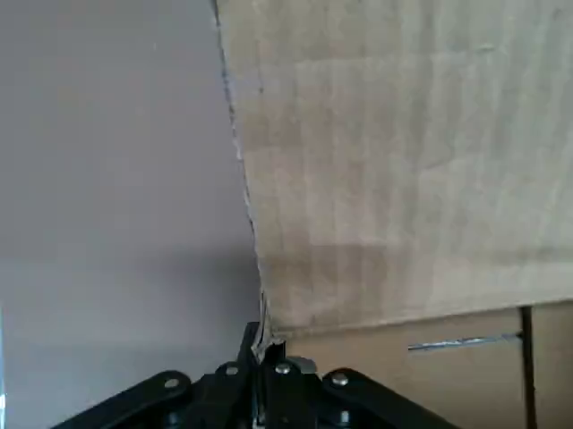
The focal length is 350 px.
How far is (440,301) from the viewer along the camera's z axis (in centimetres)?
19.3

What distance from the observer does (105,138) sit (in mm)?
322

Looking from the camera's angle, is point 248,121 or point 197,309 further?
point 197,309

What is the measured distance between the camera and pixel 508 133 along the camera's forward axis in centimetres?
15.2

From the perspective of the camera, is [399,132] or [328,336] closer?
[399,132]

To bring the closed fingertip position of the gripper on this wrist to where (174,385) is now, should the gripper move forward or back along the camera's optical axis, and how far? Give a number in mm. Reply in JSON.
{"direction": "back", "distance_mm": 54}

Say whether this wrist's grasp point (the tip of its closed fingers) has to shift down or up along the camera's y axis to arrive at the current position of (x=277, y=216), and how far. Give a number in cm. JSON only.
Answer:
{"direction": "up", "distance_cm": 5.4}

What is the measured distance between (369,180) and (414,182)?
2.2 centimetres

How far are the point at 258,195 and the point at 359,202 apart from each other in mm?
47

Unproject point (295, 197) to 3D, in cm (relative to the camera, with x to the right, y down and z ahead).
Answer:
(0.3, -0.8, 15.4)

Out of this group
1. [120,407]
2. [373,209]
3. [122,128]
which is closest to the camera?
[120,407]

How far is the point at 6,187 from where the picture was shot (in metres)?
0.33

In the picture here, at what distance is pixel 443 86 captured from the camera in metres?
0.14

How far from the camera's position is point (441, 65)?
0.440ft

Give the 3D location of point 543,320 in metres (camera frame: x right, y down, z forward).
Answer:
(0.172, 0.071, 0.232)

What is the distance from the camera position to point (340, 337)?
23.0 cm

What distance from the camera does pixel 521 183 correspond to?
16.5cm

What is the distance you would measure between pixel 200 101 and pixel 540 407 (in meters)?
0.37

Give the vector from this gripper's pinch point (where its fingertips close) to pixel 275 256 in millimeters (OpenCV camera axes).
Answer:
(3, -35, 9)

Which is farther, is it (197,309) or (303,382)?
(197,309)

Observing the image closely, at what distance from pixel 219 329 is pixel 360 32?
0.968 feet

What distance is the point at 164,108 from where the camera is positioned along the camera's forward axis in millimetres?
318

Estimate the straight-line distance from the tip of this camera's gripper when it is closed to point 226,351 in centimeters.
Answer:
21.0

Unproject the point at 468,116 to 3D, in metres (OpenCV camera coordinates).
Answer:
(0.077, -0.042, 0.146)

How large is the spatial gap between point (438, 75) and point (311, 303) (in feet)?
0.39

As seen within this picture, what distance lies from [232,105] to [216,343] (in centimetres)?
27.3

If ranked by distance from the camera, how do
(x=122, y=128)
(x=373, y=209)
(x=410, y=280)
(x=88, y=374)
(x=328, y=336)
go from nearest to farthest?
(x=373, y=209), (x=410, y=280), (x=328, y=336), (x=122, y=128), (x=88, y=374)
